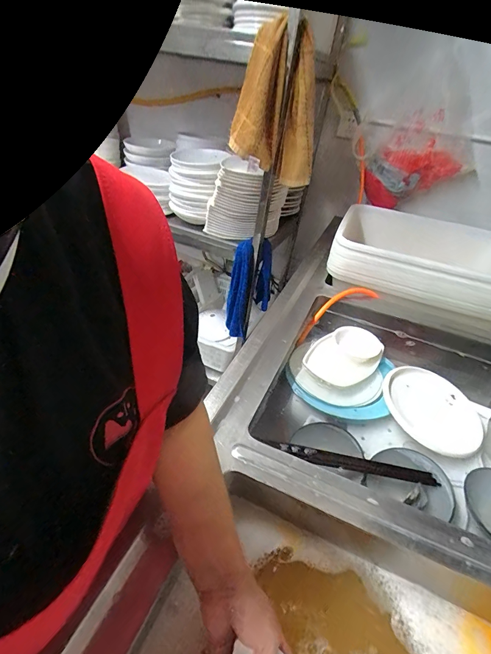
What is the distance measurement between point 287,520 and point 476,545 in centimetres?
25.5

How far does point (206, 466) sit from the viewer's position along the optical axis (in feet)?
1.342

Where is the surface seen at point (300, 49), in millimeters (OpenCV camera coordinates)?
(136, -691, 844)

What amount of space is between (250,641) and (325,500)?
0.186m

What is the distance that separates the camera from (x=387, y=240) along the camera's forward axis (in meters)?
1.245

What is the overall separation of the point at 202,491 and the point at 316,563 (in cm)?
23.5

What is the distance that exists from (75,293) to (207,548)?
324mm

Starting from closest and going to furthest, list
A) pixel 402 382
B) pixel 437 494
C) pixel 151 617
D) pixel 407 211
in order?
1. pixel 151 617
2. pixel 437 494
3. pixel 402 382
4. pixel 407 211

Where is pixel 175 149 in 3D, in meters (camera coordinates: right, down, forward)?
(-0.284, -0.722, 1.378)

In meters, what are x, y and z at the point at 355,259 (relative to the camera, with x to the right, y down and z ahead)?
(0.306, -0.187, 0.943)

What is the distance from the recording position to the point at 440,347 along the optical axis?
2.832ft

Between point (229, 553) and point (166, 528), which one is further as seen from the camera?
point (166, 528)

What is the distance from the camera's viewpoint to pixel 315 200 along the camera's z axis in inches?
58.50

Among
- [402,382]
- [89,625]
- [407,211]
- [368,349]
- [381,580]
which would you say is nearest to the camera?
[89,625]

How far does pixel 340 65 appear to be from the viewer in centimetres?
117.2

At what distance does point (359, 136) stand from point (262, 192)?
53.3 cm

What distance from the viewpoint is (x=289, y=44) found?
83.9 centimetres

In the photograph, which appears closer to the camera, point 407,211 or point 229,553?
point 229,553

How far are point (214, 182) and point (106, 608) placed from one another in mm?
1034

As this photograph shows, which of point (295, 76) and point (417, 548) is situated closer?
point (417, 548)

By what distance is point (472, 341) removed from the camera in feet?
2.773

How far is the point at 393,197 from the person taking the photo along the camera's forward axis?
4.077ft

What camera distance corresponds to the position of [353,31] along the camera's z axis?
1079mm
